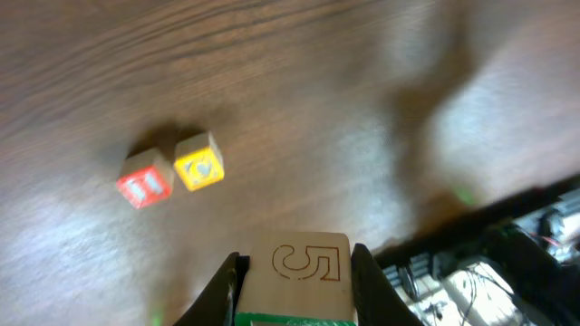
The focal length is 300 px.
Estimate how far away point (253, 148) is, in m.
0.262
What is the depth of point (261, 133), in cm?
25.6
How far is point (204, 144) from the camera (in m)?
0.226
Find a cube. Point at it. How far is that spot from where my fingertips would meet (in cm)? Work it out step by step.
Where the fingertips would meet: at (287, 267), depth ≈ 9.5 cm
Cube: at (146, 177), depth ≈ 21.7 cm
Forward = object depth - fingertip depth = 21.7 - 9.5 = 12.2 cm
Right of the fingertips ≈ -10.6 cm
Down from the fingertips ≈ -2.3 cm
Straight-line distance = √(forward² + right² + down²) = √(12.2² + (-10.6)² + (-2.3)²) = 16.3 cm
